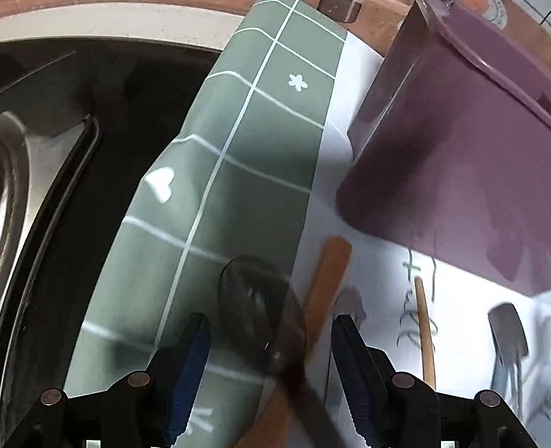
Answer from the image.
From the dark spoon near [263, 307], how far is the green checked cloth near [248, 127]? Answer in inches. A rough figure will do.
About 4 in.
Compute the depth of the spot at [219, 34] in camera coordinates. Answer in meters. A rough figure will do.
Somewhere near 0.21 m.
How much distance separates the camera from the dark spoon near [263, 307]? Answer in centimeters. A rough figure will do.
Close to 13 cm.
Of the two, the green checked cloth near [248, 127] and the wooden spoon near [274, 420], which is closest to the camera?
Looks like the wooden spoon.
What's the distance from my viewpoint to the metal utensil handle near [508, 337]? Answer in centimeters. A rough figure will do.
I'd say 15 cm.
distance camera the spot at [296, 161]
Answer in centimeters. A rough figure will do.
I'd estimate 16 cm.
